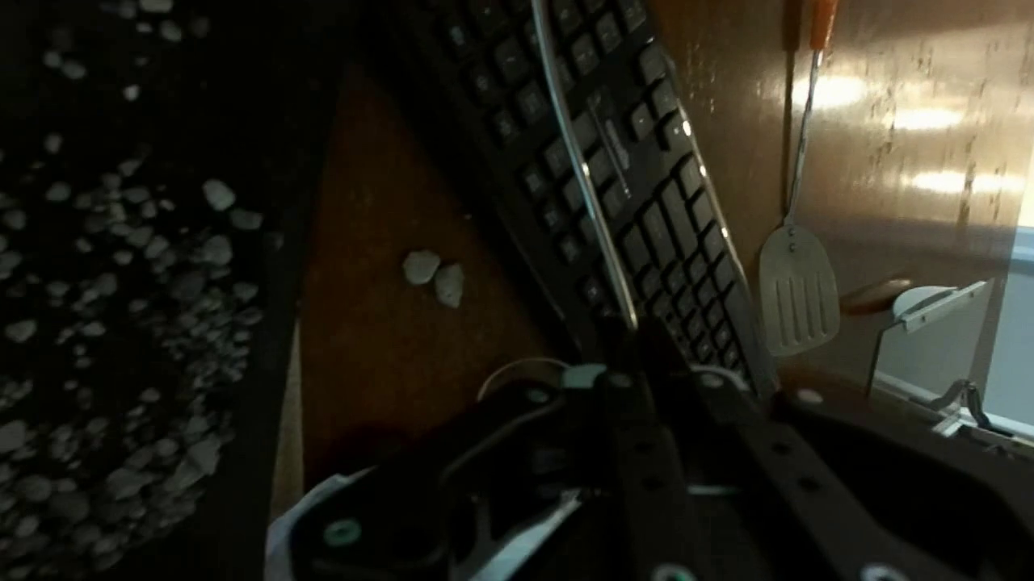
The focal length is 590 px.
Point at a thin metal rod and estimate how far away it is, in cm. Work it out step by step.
Pixel: (817, 57)
Opposite edges: (788, 224), (819, 50)
Size in the image = √((819 − 788)² + (224 − 50)²) = 177 px
True size ≈ 11.6 cm
Depth = focal length × true size / size in the image = 590 × 11.6 / 177 = 38.7 cm
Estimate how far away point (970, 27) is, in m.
0.56
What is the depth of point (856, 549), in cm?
7.3
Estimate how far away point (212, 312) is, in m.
0.19
